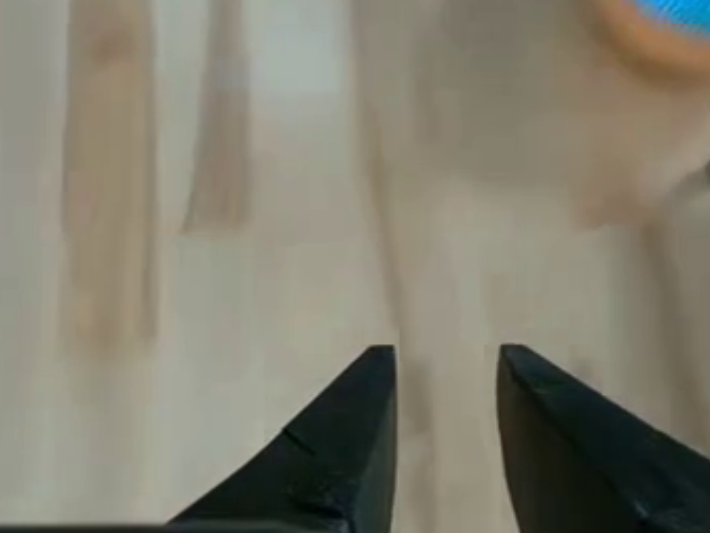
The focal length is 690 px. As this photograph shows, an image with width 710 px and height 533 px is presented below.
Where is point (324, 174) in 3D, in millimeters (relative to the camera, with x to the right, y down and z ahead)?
(-13, -41, 307)

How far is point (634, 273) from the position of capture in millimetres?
282

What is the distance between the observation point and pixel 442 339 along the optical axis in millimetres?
282

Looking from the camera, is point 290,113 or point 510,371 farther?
point 290,113

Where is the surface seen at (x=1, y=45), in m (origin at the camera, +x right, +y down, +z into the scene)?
(-0.170, -0.107, 0.341)

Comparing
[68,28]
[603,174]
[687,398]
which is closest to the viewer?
[687,398]

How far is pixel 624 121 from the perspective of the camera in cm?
30.1

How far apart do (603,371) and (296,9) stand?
0.218 m

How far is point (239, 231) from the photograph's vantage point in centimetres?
30.3

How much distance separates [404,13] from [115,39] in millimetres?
140

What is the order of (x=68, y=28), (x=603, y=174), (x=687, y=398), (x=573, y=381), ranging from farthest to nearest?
(x=68, y=28) > (x=603, y=174) > (x=687, y=398) > (x=573, y=381)

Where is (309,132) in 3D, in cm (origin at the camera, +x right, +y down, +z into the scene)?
(-2.0, -6.1, 31.4)

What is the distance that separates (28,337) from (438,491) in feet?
0.599

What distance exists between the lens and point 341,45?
1.067ft

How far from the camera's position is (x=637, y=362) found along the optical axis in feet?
0.891

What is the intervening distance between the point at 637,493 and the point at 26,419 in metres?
0.280

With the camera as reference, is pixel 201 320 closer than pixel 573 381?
No

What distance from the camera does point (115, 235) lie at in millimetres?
308

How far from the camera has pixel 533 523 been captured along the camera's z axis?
8.7cm

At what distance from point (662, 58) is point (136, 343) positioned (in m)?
0.254

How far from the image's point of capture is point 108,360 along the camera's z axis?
0.292 m

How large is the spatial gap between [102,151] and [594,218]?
22.2 cm

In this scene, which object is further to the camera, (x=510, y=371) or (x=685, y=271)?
(x=685, y=271)
